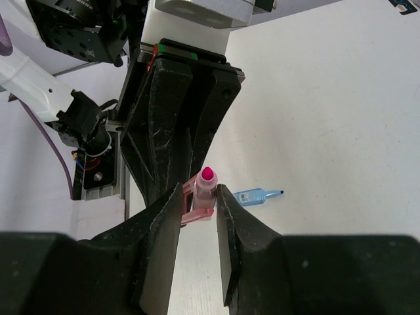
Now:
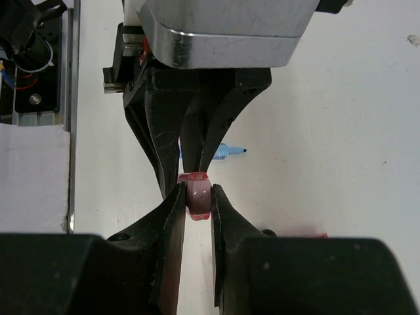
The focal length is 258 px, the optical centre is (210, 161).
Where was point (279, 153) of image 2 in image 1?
[318, 189]
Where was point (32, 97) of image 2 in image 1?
[96, 175]
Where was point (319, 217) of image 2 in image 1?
hidden
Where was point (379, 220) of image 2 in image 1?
out of view
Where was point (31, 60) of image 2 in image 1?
[96, 147]
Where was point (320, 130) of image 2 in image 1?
[357, 160]
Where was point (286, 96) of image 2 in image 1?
[314, 135]
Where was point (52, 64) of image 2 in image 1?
[111, 147]
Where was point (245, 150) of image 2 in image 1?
[282, 192]
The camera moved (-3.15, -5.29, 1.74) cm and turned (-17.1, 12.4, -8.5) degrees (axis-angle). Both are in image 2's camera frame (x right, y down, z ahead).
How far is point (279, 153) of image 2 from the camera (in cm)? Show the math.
Same point in image 1: (318, 189)
Lens distortion: small
Without the rotation = (318, 189) rotated by (17.1, -12.4, 8.5) degrees = (258, 123)
Shift in y = 123 − 153 = -30 px
Pixels from centre = 123 − 161 = -38 px
Depth = (focal length × move down − pixels from centre × move ahead) / shift = (258 × (-5.29) − (-38) × 1.74) / (-30) = (-1364.82 − (-66.12)) / (-30) = -1298.7 / (-30) = 43.3 cm
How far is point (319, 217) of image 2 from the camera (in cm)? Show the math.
Same point in image 1: hidden, so can't triangulate
Depth by eye ≈ 42.0 cm
